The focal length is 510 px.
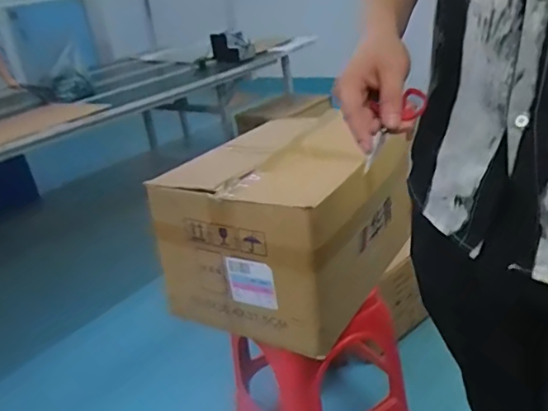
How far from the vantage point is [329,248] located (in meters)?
0.90

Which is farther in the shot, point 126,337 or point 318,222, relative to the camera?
point 126,337

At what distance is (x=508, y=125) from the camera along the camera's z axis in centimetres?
50.1

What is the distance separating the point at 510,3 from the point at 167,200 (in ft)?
2.28

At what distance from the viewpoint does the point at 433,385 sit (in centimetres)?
131.6

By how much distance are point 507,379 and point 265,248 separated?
0.42 m

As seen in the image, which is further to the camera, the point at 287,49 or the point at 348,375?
the point at 287,49

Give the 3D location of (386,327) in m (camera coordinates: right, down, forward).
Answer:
(0.252, 0.272, 1.144)

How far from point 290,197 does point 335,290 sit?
0.20m

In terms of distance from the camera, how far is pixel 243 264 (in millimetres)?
936

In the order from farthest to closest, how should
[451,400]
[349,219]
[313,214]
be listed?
[451,400], [349,219], [313,214]

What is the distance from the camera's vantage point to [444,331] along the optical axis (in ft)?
2.55

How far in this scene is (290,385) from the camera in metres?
1.08

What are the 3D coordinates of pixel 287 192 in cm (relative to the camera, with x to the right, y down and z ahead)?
(2.7, -2.5, 100.3)

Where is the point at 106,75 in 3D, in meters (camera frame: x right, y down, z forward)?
(-0.662, -0.515, 2.029)

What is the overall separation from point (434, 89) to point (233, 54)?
6.380 feet

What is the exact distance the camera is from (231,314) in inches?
39.40

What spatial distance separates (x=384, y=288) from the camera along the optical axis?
1.42 metres

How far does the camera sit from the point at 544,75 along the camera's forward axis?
0.47m

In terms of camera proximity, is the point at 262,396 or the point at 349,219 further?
the point at 262,396

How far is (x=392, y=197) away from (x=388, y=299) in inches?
17.52

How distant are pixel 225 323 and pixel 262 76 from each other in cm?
175.5

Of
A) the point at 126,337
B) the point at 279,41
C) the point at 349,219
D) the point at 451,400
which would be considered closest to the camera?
the point at 349,219
